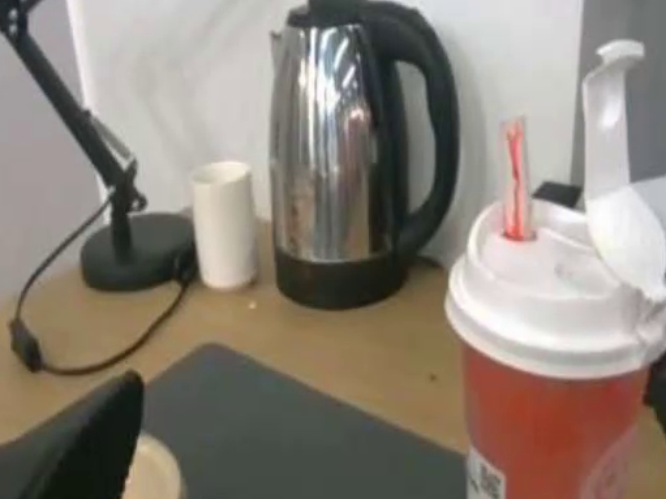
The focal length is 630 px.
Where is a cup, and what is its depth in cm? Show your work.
Location: (224, 219)
Edge pixels: (193, 228), (255, 223)
Apparent size = √((255 - 193)² + (228 - 223)²) = 62 px
Physical size ≈ 6.8 cm
Distance = focal length · physical size / apparent size = 630 · 6.8 / 62 = 69.1 cm
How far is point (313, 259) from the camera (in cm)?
66.5
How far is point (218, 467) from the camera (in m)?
0.49
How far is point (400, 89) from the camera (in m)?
0.65
